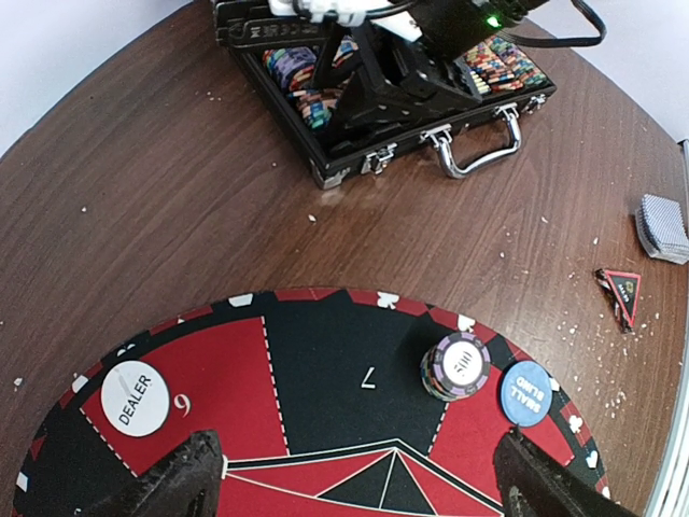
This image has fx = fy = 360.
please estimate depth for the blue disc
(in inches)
approx. 9.2 in
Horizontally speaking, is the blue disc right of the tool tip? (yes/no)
yes
